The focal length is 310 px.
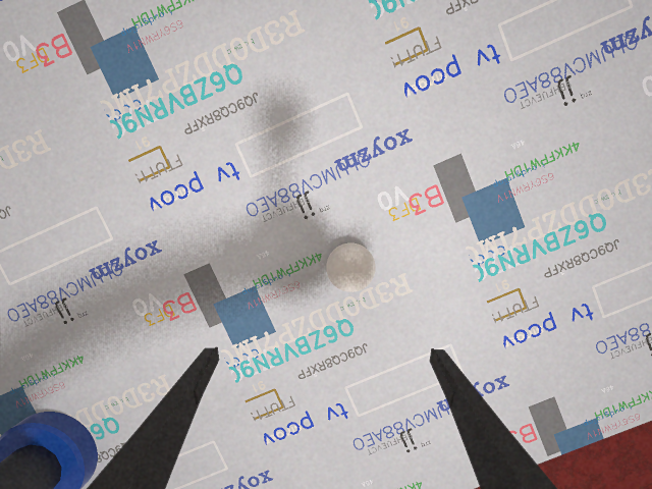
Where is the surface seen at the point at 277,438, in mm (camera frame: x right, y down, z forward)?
(-48, 194, 310)

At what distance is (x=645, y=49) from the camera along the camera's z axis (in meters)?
0.272

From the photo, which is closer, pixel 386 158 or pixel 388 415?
pixel 386 158

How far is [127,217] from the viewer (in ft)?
0.949

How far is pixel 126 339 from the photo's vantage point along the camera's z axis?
30.1 centimetres

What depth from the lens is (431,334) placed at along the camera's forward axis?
298 mm

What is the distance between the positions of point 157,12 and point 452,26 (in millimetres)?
259

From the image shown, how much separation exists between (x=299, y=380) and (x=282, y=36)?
0.319 meters

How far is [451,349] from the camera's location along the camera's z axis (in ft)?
0.984

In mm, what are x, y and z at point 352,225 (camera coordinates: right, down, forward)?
(25, -18, 289)

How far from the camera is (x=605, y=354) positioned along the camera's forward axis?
299 millimetres

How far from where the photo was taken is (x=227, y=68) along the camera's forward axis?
10.86 inches

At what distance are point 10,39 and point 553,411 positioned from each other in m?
0.612

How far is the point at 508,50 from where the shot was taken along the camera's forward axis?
0.273m

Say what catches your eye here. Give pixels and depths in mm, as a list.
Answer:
- ball (350, 267): 250 mm

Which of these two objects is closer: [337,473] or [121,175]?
[121,175]

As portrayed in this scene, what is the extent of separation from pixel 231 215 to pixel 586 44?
35.0cm
